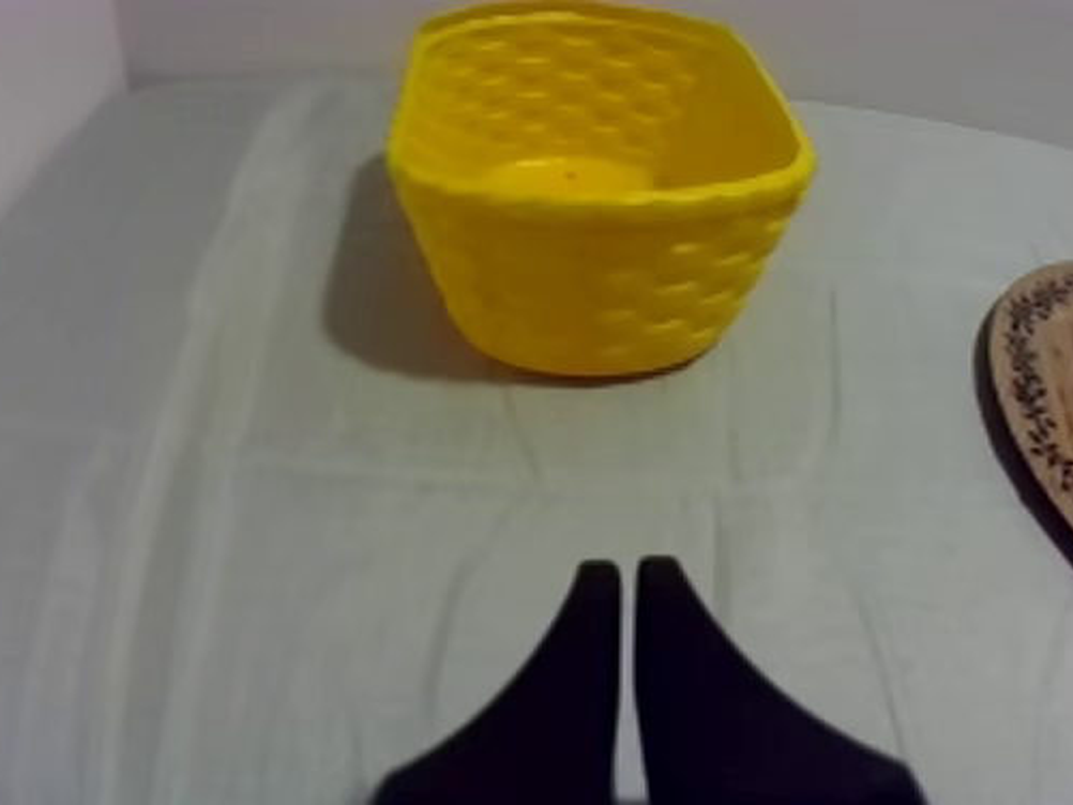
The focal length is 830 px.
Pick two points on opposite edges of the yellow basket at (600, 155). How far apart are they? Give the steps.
True span ≈ 17.3 cm
Opposite edges: (391, 168), (791, 212)
Span in the image = √((791 − 391)² + (212 − 168)²) = 402 px
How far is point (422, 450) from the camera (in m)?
0.364
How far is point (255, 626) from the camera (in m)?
0.291
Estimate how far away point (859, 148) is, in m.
0.617
